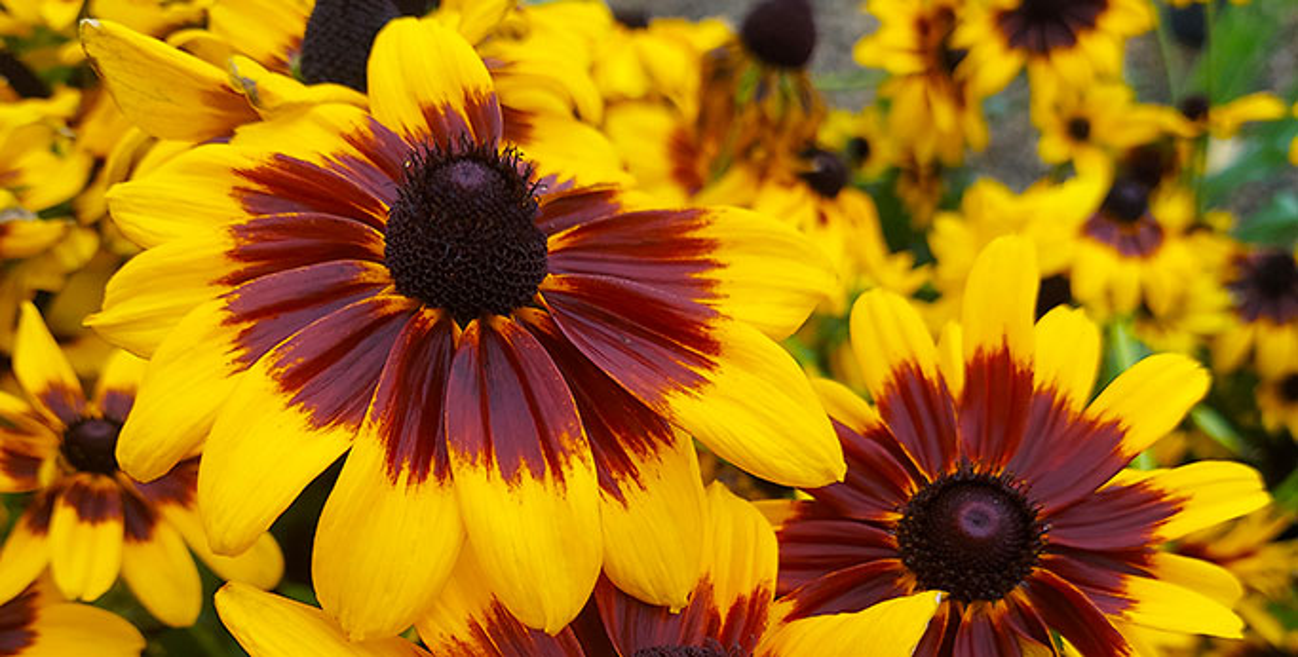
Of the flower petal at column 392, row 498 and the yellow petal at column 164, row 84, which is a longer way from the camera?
The yellow petal.
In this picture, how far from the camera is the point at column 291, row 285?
0.243m.
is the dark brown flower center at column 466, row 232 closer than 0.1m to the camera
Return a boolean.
False
